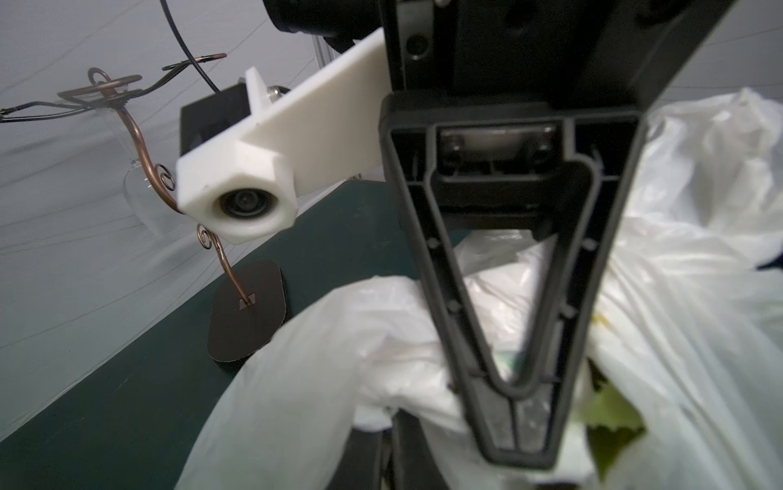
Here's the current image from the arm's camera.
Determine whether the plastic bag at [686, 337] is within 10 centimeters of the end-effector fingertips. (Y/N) Y.
